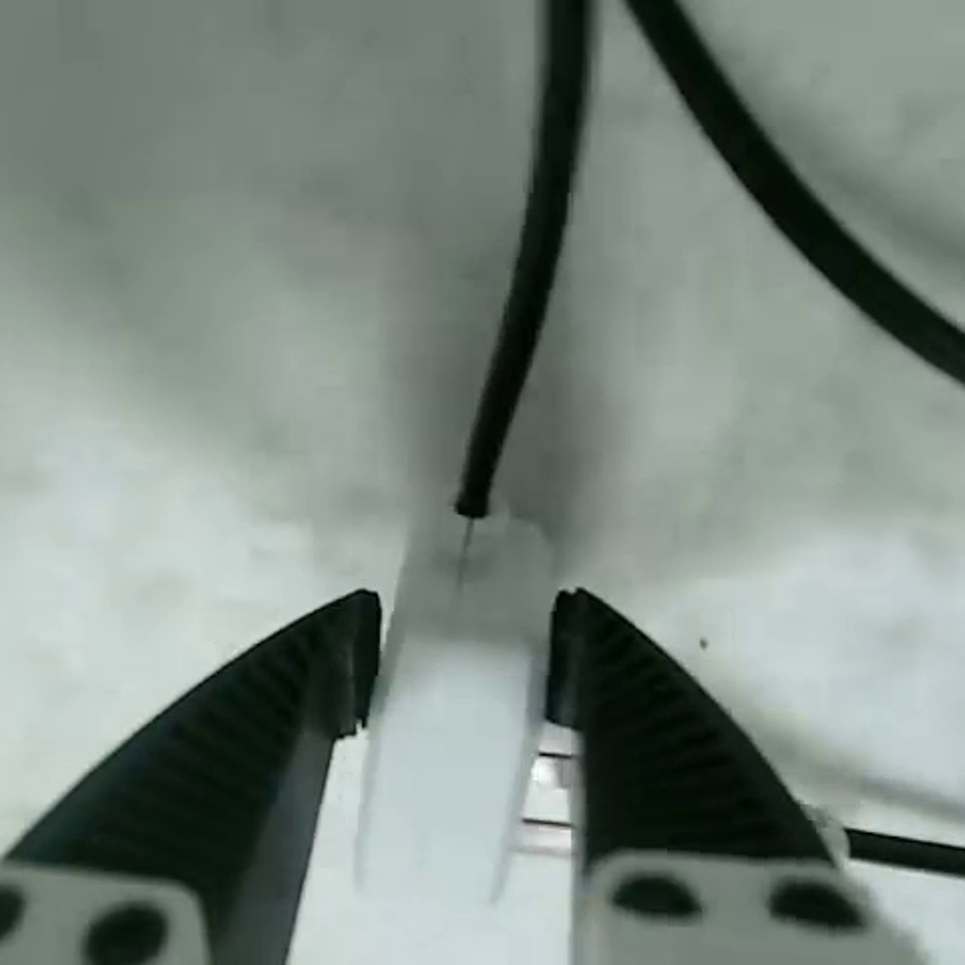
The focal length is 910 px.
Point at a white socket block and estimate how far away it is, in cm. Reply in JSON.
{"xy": [457, 718], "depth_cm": 12.2}
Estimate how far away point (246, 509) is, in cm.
15.4
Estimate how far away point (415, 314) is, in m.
0.134
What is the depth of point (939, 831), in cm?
17.2
